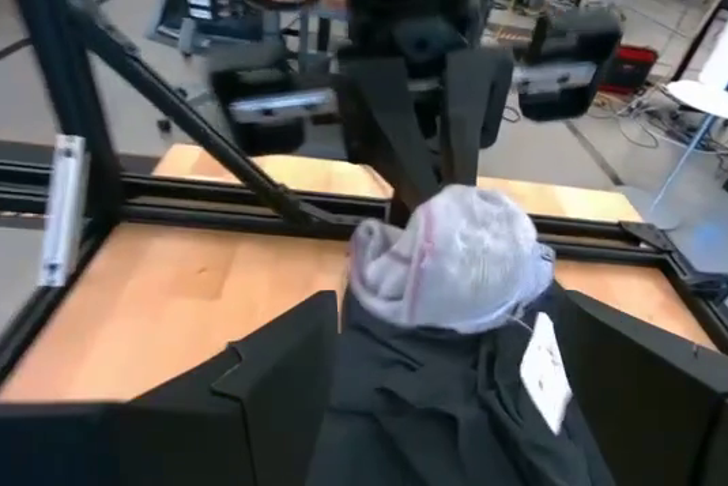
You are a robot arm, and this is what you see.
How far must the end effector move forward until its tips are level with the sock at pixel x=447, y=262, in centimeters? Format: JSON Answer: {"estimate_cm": 3.4}
